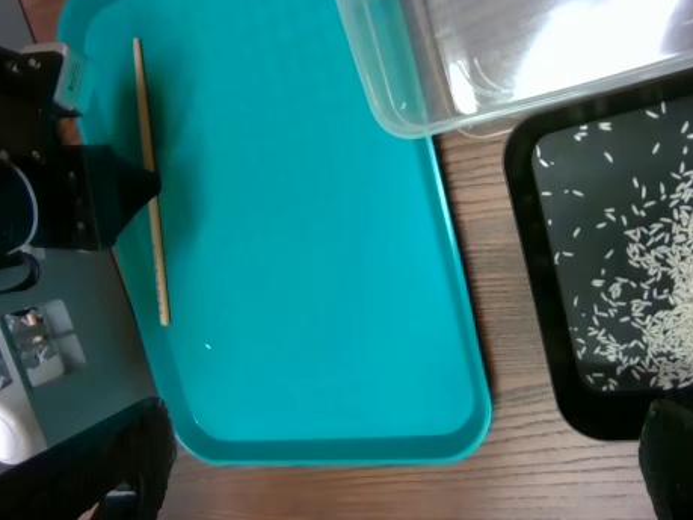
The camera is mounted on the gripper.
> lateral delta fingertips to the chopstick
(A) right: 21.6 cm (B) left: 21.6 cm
(B) left: 21.6 cm
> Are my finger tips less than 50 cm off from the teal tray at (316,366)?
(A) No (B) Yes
(B) Yes
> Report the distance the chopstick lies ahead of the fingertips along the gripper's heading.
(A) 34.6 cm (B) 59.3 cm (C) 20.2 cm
(A) 34.6 cm
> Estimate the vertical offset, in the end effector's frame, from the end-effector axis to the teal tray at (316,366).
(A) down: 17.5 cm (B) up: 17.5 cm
(A) down: 17.5 cm
